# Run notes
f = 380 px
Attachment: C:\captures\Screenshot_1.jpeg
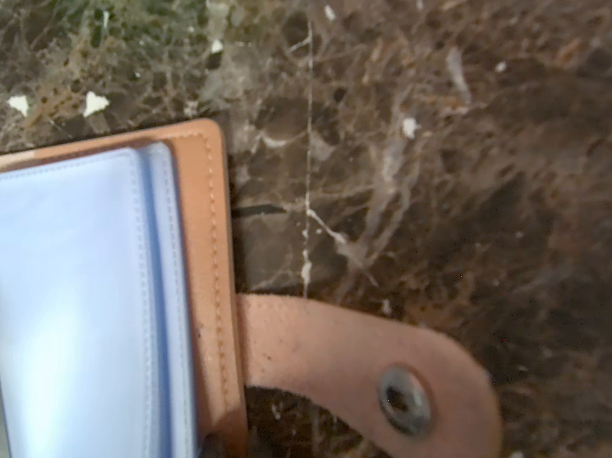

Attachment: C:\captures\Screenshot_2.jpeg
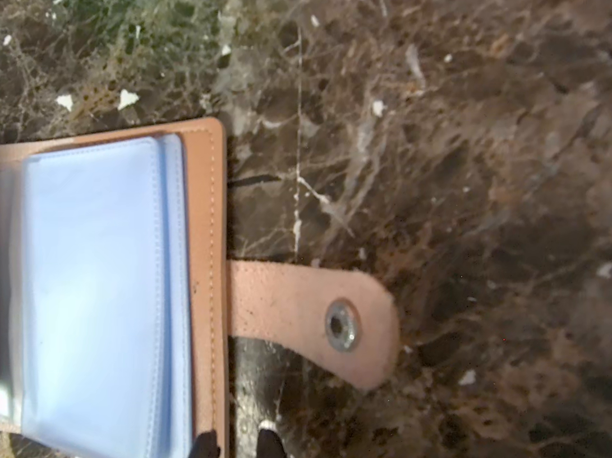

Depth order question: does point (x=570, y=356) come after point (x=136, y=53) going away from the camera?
No
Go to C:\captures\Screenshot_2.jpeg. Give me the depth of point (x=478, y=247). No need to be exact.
~10 centimetres
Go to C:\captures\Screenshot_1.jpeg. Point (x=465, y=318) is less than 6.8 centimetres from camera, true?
No
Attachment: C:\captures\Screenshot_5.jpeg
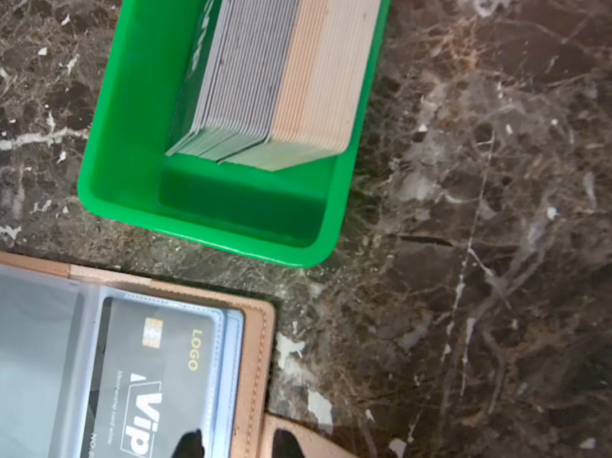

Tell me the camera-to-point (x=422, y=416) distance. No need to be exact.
~14 centimetres
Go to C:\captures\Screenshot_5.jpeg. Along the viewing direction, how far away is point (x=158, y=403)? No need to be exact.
~14 centimetres
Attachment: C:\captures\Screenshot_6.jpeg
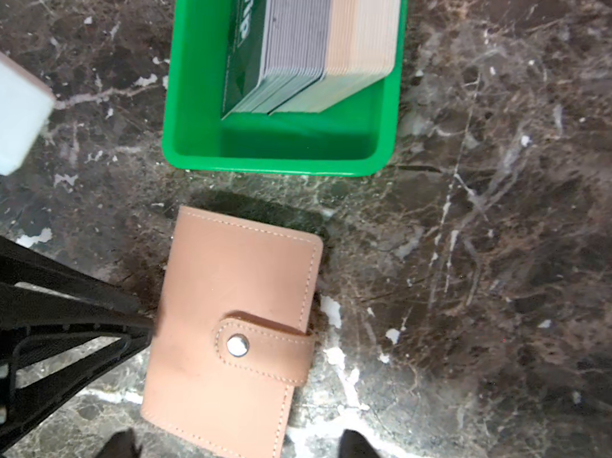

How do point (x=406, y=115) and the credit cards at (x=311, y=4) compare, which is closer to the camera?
The credit cards at (x=311, y=4)
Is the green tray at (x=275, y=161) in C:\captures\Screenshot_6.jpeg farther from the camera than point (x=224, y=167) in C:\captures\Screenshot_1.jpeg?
Yes
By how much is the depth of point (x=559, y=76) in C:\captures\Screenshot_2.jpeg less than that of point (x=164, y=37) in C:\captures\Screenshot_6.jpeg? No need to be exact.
10 centimetres
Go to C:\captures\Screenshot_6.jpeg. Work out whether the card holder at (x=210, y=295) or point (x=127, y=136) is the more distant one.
Point (x=127, y=136)
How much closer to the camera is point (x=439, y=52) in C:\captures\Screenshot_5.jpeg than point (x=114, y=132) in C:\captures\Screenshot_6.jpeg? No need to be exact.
5 centimetres
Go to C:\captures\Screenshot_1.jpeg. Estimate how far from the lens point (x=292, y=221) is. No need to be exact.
~9 centimetres
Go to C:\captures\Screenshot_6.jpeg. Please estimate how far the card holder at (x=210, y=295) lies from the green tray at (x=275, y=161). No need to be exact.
~7 centimetres
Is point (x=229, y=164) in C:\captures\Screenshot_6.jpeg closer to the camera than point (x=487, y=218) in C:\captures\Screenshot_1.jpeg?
No
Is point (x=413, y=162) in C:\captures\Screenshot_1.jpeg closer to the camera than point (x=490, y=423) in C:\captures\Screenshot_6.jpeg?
Yes
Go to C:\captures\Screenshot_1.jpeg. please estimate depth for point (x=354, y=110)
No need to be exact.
~9 centimetres
